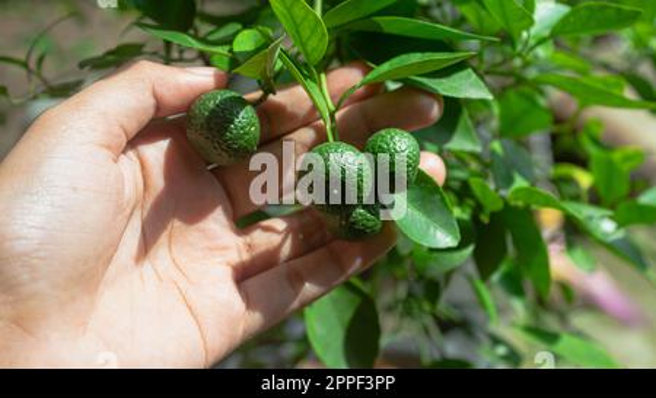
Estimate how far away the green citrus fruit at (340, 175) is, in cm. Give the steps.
Endpoints: (342, 141), (342, 219)
Physical span ≈ 2.5 cm
Apparent span = 219 - 141 = 78 px
Focal length ≈ 770 px
Distance = focal length × physical span / apparent span = 770 × 2.5 / 78 = 24.7 cm
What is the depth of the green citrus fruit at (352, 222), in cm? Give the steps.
Endpoints: (329, 222), (382, 221)
Physical span ≈ 1.8 cm
Apparent span = √((382 - 329)² + (222 - 221)²) = 53 px
Distance = focal length × physical span / apparent span = 770 × 1.8 / 53 = 26.2 cm
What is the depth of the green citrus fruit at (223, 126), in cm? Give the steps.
Endpoints: (185, 128), (260, 128)
Physical span ≈ 2.6 cm
Apparent span = 260 - 185 = 75 px
Distance = focal length × physical span / apparent span = 770 × 2.6 / 75 = 26.7 cm
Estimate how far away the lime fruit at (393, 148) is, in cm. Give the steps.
Endpoints: (377, 131), (411, 184)
Physical span ≈ 2.1 cm
Apparent span = √((411 - 377)² + (184 - 131)²) = 63 px
Distance = focal length × physical span / apparent span = 770 × 2.1 / 63 = 25.7 cm
